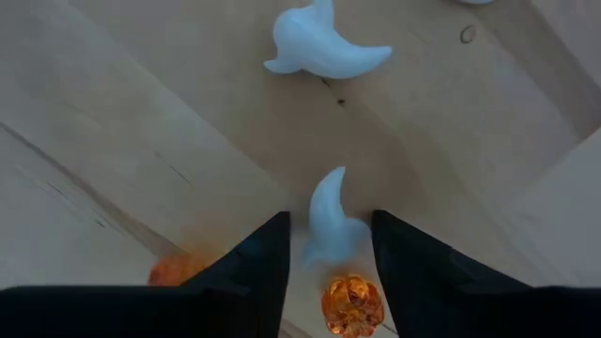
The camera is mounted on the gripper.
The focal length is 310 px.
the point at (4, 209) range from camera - 4.2 inches
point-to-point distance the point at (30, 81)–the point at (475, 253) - 6.3 inches
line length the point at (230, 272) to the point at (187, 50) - 2.7 inches
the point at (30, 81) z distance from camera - 3.7 inches
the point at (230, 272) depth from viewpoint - 2.5 inches
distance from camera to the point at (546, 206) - 4.2 inches
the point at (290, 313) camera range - 4.7 inches
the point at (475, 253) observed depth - 4.4 inches
